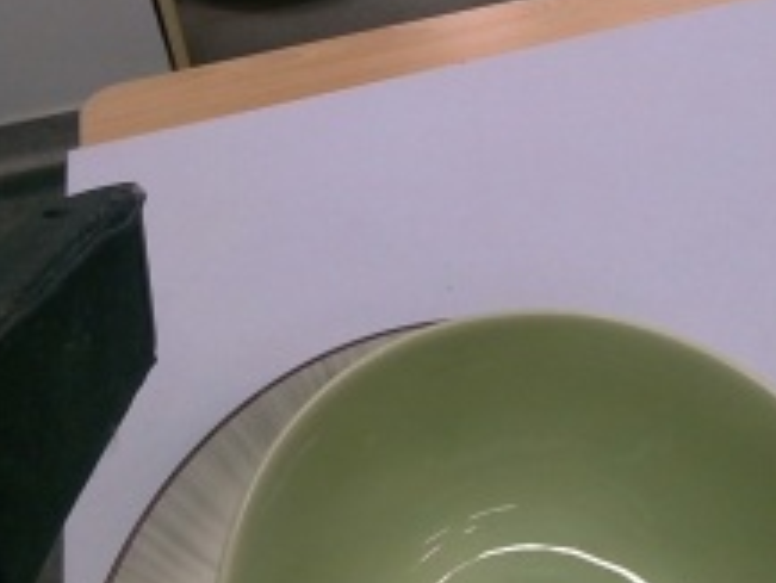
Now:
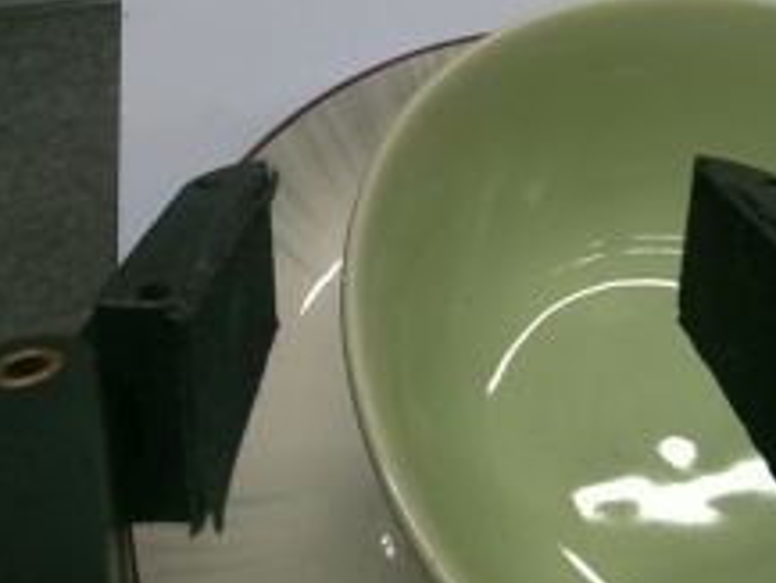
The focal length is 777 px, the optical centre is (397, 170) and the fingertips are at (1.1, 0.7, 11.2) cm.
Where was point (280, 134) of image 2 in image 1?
[194, 457]
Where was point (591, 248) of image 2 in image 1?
[471, 520]
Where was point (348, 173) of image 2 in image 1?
[249, 467]
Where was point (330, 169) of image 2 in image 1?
[235, 471]
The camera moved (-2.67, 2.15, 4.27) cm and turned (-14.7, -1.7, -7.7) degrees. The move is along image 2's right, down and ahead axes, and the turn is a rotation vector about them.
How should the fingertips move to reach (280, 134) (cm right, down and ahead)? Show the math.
Same point in image 1: (194, 457)
Lens distortion: small
With the camera's turn undone = (194, 457) rotated by (14.7, 1.7, 7.7) degrees = (207, 219)
Parallax in y = 219 - 134 = 85 px
Pixels from centre = 219 - 170 = 49 px
Depth = (focal length × move down - pixels from centre × move ahead) / parallax = (777 × 2.15 - 49 × 4.27) / 85 = (1670.55 - 209.23) / 85 = 1461.32 / 85 = 17.2 cm
Right of the camera = (x - centre x) × depth / focal length = (280 - 397) × 17.2 / 777 = -2.6 cm
Down from the camera = (y - centre y) × depth / focal length = (134 - 170) × 17.2 / 777 = -0.8 cm
From the fingertips = (right, down, depth) - fingertips = (-2.6, -0.8, 17.2) - (1.1, 0.7, 11.2) = (-3.7, -1.5, 6.0) cm
Between the fingers? no
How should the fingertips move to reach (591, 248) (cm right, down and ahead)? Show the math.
Same point in image 1: (471, 520)
Lens distortion: small
With the camera's turn undone = (471, 520) rotated by (14.7, 1.7, 7.7) degrees = (456, 309)
Parallax in x = 456 - 591 = -135 px
Pixels from centre = 456 - 397 = 59 px
Depth = (focal length × move right - pixels from centre × move ahead) / parallax = (777 × (-2.67) - 59 × 4.27) / (-135) = (-2074.59 - 251.93) / (-135) = -2326.52 / (-135) = 17.2 cm
Right of the camera = (x - centre x) × depth / focal length = (591 - 397) × 17.2 / 777 = 4.3 cm
Down from the camera = (y - centre y) × depth / focal length = (248 - 170) × 17.2 / 777 = 1.7 cm
From the fingertips = (right, down, depth) - fingertips = (4.3, 1.7, 17.2) - (1.1, 0.7, 11.2) = (3.2, 1.0, 6.0) cm
Between the fingers? no
